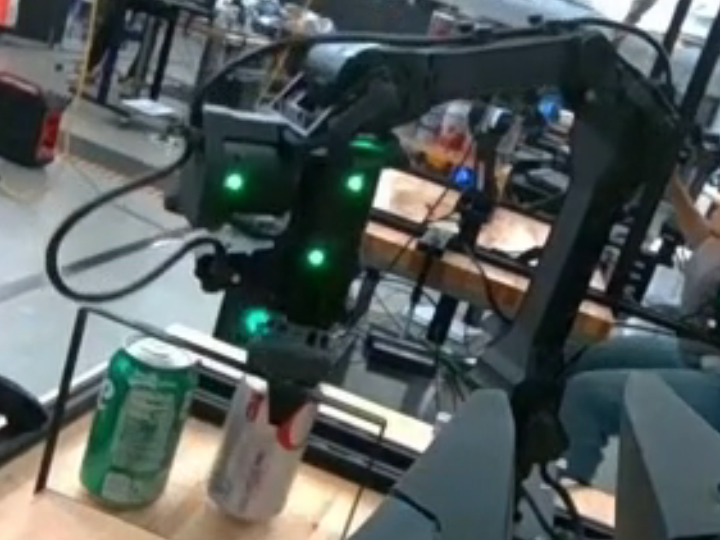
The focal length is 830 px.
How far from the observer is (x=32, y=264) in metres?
3.30

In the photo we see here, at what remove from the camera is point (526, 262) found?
74.17 inches

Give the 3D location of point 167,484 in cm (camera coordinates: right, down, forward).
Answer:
(-15.4, 17.5, 68.7)

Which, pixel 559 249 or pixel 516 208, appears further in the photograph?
pixel 516 208

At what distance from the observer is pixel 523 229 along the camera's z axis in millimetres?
2098

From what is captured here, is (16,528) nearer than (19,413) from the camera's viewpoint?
Yes

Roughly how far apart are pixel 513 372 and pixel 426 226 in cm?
121.1

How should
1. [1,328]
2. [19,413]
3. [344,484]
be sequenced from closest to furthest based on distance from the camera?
[19,413] < [344,484] < [1,328]

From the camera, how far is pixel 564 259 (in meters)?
0.69

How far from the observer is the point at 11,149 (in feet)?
14.21

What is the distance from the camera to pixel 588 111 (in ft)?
2.17

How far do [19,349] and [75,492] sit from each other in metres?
2.16

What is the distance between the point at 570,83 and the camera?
0.61 meters

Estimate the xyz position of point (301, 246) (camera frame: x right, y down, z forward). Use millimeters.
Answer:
(-39, -16, 580)

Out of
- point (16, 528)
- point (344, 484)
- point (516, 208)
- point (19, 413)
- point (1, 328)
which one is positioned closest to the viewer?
point (16, 528)

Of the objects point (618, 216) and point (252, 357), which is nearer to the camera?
point (252, 357)

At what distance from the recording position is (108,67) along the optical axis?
5.28 m

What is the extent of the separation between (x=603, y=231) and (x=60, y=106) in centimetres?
412.9

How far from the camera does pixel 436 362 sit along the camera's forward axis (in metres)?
2.73

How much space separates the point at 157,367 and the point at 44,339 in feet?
7.62

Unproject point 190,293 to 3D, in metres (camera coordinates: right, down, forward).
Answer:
(-0.668, 0.094, 3.409)

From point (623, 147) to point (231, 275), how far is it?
32.1 centimetres

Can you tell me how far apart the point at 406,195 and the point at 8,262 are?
1842 millimetres
